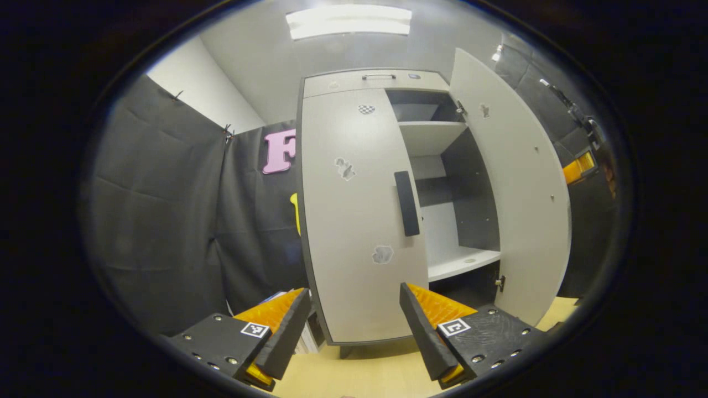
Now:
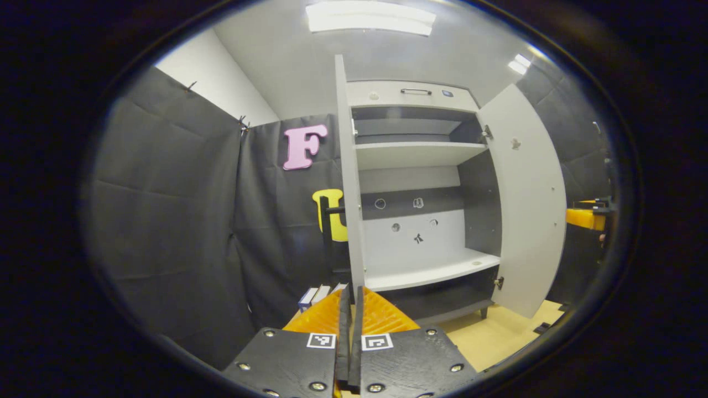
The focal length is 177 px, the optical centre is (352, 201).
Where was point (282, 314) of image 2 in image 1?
hidden
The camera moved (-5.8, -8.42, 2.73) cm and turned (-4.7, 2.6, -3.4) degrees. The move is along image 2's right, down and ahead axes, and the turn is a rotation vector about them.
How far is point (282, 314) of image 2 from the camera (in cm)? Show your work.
Same point in image 1: hidden, so can't triangulate
Depth by eye ≈ 83.4 cm
